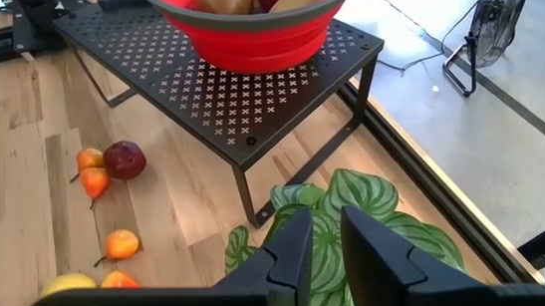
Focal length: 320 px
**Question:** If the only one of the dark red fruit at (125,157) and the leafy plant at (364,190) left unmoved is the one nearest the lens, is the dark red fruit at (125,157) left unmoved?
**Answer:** no

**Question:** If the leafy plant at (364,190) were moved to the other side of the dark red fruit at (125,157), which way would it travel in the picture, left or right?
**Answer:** left

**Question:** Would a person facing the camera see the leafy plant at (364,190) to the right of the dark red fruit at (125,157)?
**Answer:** no

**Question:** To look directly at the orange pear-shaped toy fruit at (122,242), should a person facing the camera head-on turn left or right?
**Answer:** right

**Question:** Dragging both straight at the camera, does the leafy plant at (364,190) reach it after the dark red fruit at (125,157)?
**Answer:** no

